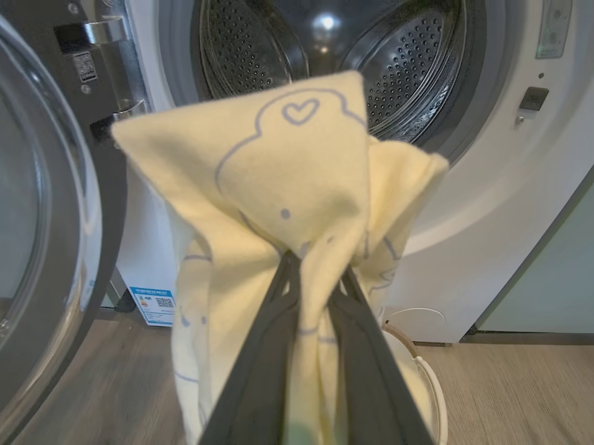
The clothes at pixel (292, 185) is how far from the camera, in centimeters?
8.1
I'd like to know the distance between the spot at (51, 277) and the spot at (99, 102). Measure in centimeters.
15.0
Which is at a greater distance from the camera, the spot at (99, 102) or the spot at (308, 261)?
spot at (99, 102)
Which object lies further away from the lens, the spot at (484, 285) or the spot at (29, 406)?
spot at (484, 285)
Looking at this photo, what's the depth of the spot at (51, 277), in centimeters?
23.4
